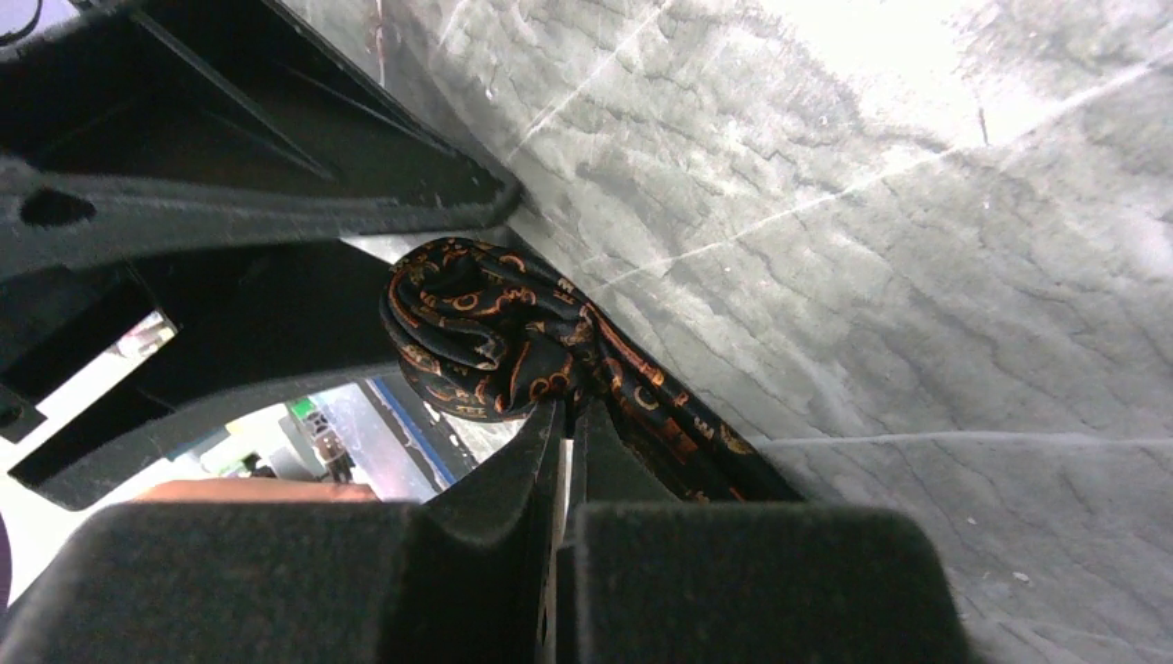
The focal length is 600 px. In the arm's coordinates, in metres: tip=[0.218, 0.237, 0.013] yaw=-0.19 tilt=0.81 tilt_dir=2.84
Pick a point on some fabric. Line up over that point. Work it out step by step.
Fabric: pixel (506, 342)
Spot straight below the gripper: (605, 381)
Offset right in the picture ≈ -0.014 m
Offset up in the picture ≈ 0.018 m
Picture right, in the arm's axes = (cos(yaw), sin(yaw)) = (cos(-0.19), sin(-0.19)) = (0.982, -0.189)
Picture up, in the arm's axes = (-sin(yaw), cos(yaw)) = (0.189, 0.982)
Move = offset right × picture right + offset up × picture up = -0.014 × (0.982, -0.189) + 0.018 × (0.189, 0.982) = (-0.010, 0.020) m
New position = tip + move = (0.218, 0.237) + (-0.010, 0.020) = (0.208, 0.257) m
Distance to move = √((-0.010)² + 0.020²) = 0.022 m
Lined up already (within 0.02 m)? 0.022 ≥ 0.02, so no
